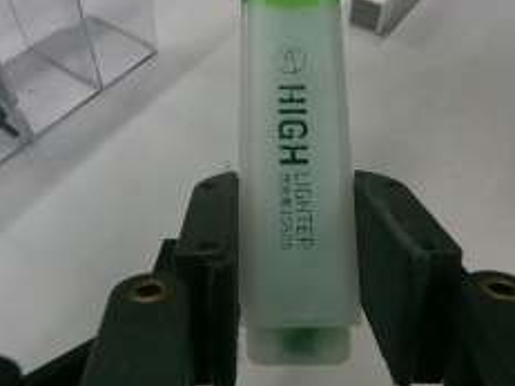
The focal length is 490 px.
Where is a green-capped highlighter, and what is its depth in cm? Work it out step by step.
Position in the image: (297, 206)
Opposite edges: (241, 138), (346, 136)
Span in pixels = √((346 − 241)² + (138 − 136)²) = 105 px
Real span ≈ 2.0 cm
Depth = focal length × real span / span in pixels = 490 × 2.0 / 105 = 9.3 cm
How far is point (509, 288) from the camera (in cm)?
6.8
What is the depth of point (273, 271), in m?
0.085
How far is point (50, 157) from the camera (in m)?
0.209
